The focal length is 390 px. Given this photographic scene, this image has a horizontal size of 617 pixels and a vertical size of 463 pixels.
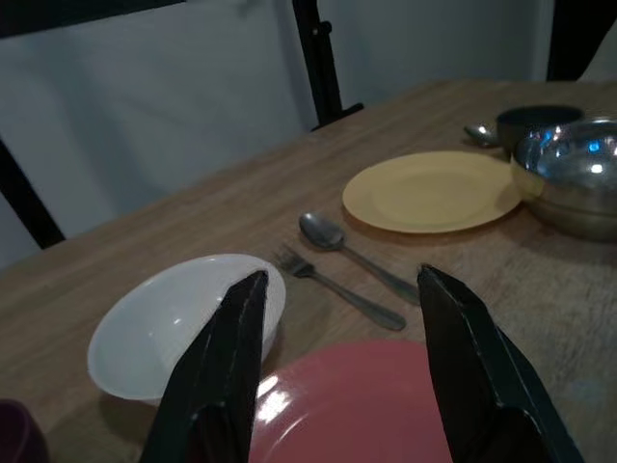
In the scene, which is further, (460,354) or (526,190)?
(526,190)

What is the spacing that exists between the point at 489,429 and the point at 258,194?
0.568m

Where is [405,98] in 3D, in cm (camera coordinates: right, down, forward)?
(21.5, -29.7, 89.4)

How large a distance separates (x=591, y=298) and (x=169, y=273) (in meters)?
0.372

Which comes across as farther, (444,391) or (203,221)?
(203,221)

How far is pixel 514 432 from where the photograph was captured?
0.215ft

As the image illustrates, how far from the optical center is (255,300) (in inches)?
3.73

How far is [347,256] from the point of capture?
0.429 m

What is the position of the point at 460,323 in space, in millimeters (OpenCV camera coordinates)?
(31, 20, 81)

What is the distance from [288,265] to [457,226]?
18.4cm

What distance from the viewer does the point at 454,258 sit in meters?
0.390

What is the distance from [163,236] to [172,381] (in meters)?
0.528

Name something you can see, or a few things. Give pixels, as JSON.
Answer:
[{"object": "white bowl", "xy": [183, 323]}]

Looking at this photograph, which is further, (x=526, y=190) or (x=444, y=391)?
(x=526, y=190)

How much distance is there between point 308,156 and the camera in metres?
0.704

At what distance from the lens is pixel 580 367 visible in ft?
0.874

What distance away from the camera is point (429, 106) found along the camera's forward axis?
816 millimetres

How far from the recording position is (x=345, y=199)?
19.95 inches
